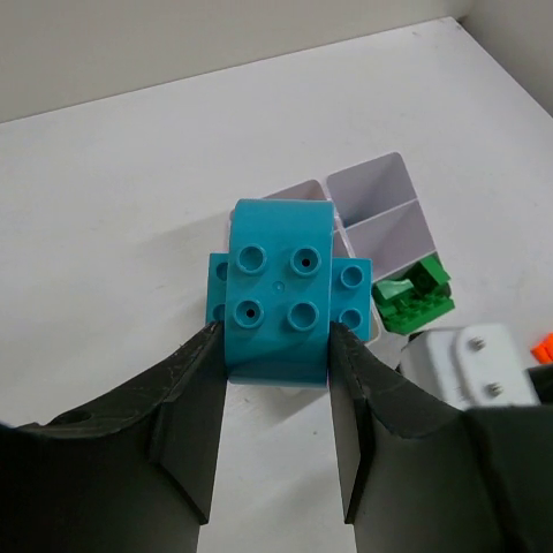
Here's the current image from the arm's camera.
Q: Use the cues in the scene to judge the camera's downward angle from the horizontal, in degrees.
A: 61
